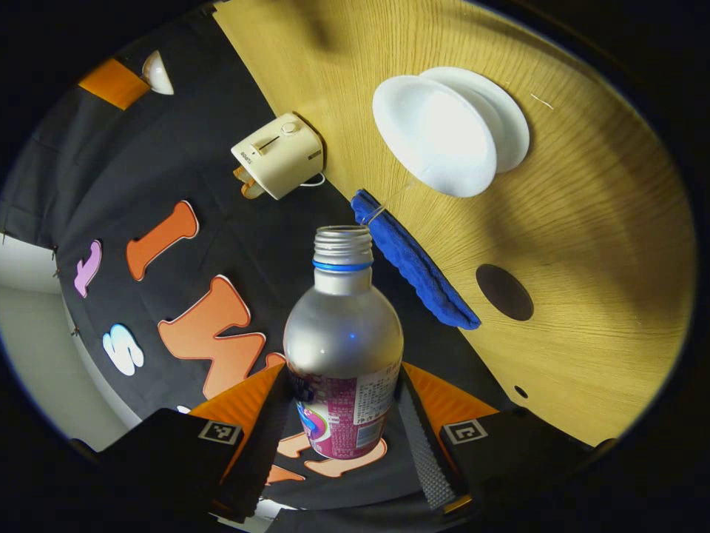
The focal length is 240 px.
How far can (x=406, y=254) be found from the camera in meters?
0.423

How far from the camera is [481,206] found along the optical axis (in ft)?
0.620

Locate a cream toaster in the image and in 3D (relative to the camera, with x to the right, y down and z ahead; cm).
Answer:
(277, 155), at (-13.6, -23.0, 36.9)

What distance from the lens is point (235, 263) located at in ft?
1.782

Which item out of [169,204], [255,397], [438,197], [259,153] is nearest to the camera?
[255,397]

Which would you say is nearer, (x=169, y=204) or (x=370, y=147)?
(x=370, y=147)

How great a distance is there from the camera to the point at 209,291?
515 mm

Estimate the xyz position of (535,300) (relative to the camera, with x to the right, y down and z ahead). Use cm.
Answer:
(19.6, 3.9, 19.8)

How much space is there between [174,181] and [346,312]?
2.229 feet

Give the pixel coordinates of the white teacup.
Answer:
[435,137]

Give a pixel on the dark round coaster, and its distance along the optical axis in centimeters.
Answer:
[505,291], 24.4 centimeters

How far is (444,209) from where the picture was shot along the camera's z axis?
0.253 metres

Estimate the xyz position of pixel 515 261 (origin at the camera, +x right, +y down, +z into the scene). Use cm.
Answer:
(15.9, -0.6, 19.5)

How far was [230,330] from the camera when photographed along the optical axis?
0.492 meters

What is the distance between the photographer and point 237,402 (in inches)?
3.17

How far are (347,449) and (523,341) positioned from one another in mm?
322

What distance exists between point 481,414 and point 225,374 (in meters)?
0.596

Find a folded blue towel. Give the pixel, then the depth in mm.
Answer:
(417, 266), 409 mm

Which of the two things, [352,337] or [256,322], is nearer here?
[352,337]

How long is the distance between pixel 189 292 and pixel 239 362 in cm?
25.3

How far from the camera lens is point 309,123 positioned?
0.373 m

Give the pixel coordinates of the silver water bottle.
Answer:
(344, 332)
